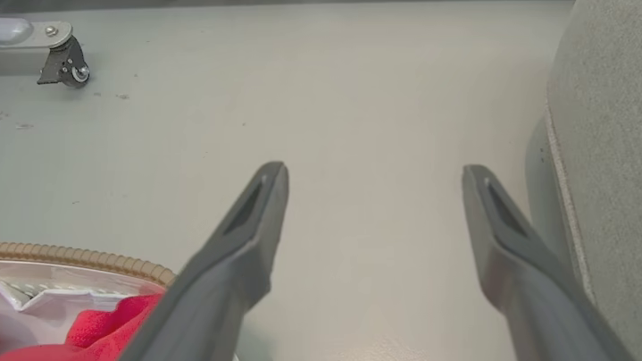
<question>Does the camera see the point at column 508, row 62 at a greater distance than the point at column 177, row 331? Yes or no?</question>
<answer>yes</answer>
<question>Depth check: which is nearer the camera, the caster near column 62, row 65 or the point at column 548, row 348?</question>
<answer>the point at column 548, row 348</answer>
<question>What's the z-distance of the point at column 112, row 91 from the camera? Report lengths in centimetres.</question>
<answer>roughly 60.6 cm</answer>
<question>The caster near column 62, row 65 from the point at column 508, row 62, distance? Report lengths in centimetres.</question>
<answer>roughly 56.6 cm</answer>
